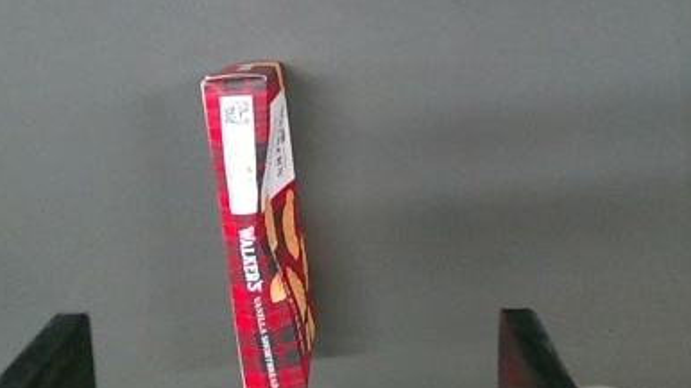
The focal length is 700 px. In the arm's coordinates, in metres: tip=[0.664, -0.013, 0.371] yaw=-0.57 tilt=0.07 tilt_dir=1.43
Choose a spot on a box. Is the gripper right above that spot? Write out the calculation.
Box: at (242, 97)
Going straight down, the gripper lands at: (337, 113)
Gap right in the image ~ -0.055 m
Gap up in the image ~ 0.023 m
Image right, in the arm's axes = (cos(yaw), sin(yaw)) = (cos(-0.57), sin(-0.57)) = (0.842, -0.540)
Image up, in the arm's axes = (-sin(yaw), cos(yaw)) = (0.540, 0.842)
Move = gap right * image right + gap up * image up = -0.055 * (0.842, -0.540) + 0.023 * (0.540, 0.842) = (-0.034, 0.049) m
Goal = tip + move = (0.664, -0.013) + (-0.034, 0.049) = (0.630, 0.036) m
Distance to move = sqrt((-0.034)**2 + 0.049**2) = 0.060 m
Lined up (within 0.02 m)? 0.060 >= 0.02, so no
